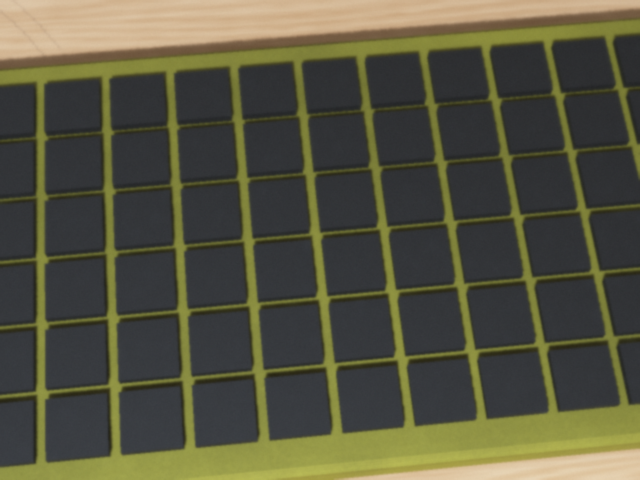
Prompt: need distance the surface at (248, 253) to the surface at (630, 215)
Answer in a sentence.
Response: As the crow flies, the surface at (248, 253) to the surface at (630, 215) is 10.8 cm.

Prompt: Range to the surface at (40, 71)? Tell me briefly.
Response: The surface at (40, 71) is at a depth of 31.7 cm.

Prompt: How far is the surface at (248, 253) from where the picture was taken? Answer in a sentence.
Response: Looking through the camera, the surface at (248, 253) is about 29.6 cm away.

Prompt: Measure the straight-line distance from the surface at (40, 71) to the surface at (566, 305). Answer in a sentence.
Response: Taking depth into account, the surface at (40, 71) and the surface at (566, 305) are 16.7 cm apart.

Prompt: Camera-to-surface at (381, 98) range? Answer in a sentence.
Response: The distance from the camera to the surface at (381, 98) is 31.2 cm.

Prompt: What's the camera depth reading for the surface at (639, 103)? Tell me briefly.
Response: The camera depth at the surface at (639, 103) is 31.2 cm.

